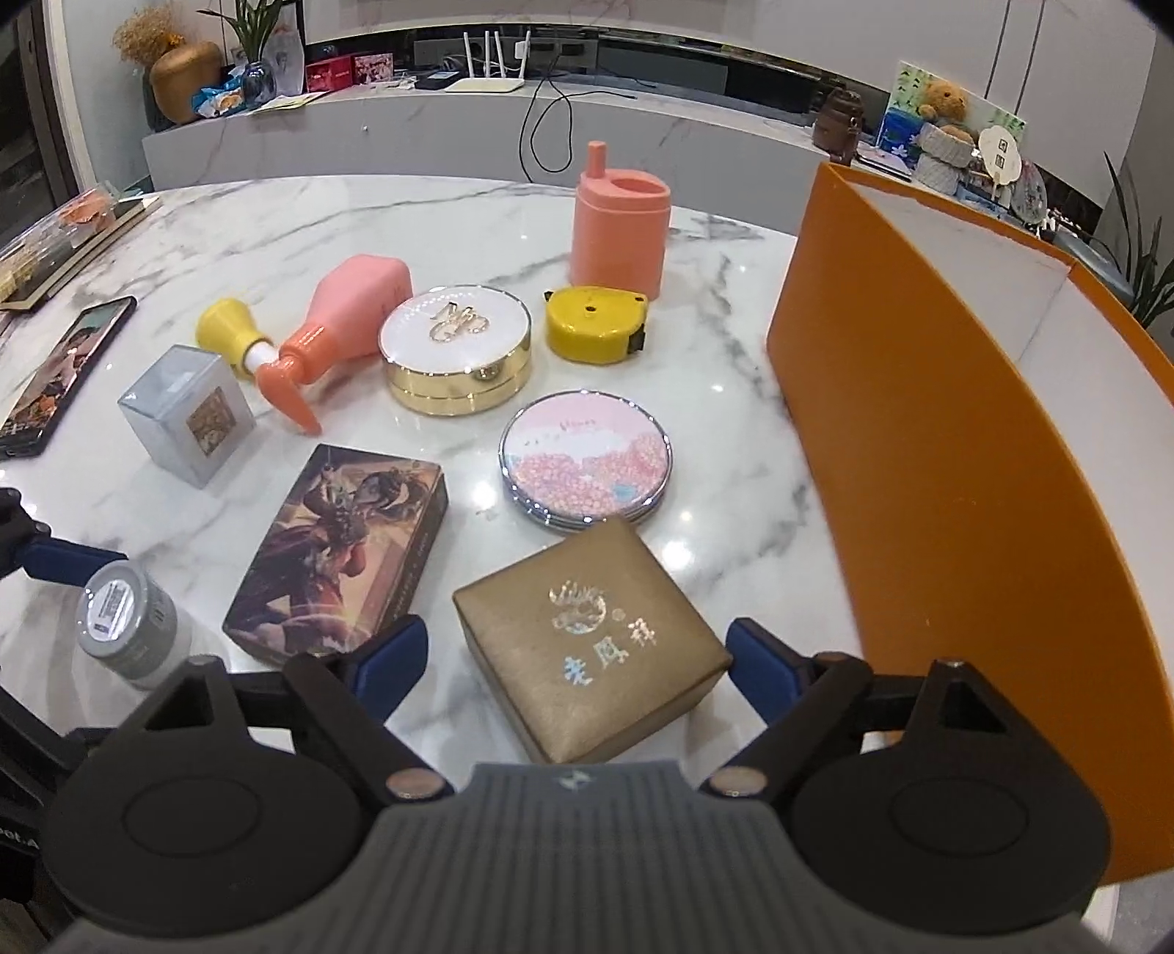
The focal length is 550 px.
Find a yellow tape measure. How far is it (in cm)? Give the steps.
Pixel: (596, 323)
Edge pixels: (545, 320), (644, 331)
Span in the image = √((644 - 545)² + (331 - 320)²) = 100 px
Actual span ≈ 5.0 cm
Distance = focal length × actual span / span in the image = 550 × 5.0 / 100 = 27.5 cm
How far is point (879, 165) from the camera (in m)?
0.972
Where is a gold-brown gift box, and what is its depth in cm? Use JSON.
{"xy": [588, 639], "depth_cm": 13.9}
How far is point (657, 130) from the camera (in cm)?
106.8
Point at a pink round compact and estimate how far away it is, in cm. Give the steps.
Pixel: (585, 459)
Edge pixels: (501, 469), (671, 448)
Span in the image = √((671 - 501)² + (469 - 448)²) = 171 px
Actual span ≈ 7.0 cm
Distance = focal length × actual span / span in the image = 550 × 7.0 / 171 = 22.5 cm
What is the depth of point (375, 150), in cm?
128.9
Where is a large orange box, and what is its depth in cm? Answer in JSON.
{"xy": [954, 470], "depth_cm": 13.6}
